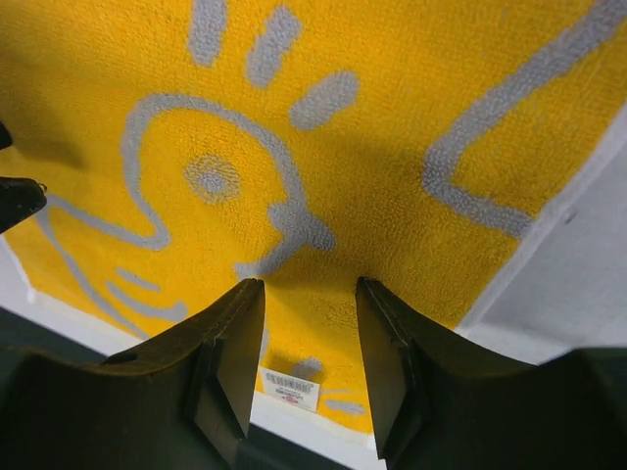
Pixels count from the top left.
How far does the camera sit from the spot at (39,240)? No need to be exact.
21 centimeters

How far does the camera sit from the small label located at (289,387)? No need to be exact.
20 centimeters

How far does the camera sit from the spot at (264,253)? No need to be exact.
15 centimeters

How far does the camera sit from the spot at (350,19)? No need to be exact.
9 centimeters

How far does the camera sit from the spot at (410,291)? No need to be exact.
14 centimeters

